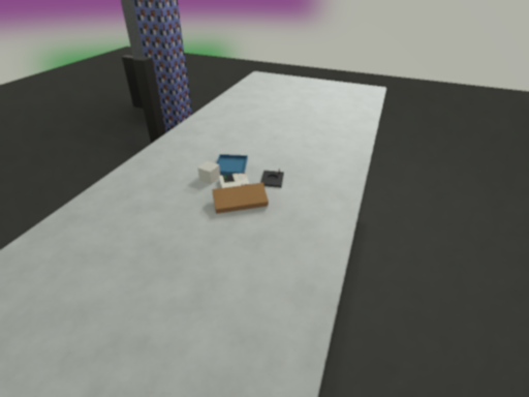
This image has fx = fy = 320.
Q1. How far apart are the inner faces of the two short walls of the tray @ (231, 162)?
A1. 106 millimeters

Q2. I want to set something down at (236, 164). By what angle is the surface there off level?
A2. 1°

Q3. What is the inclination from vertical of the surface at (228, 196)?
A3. 73°

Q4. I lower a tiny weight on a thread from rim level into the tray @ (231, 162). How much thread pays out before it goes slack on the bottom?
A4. 14 millimeters

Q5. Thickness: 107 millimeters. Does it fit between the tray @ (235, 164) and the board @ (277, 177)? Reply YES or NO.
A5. NO

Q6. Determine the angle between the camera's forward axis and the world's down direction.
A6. 53°

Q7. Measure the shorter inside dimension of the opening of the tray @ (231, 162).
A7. 94 millimeters

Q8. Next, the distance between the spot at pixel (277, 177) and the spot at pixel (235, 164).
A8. 160 millimeters

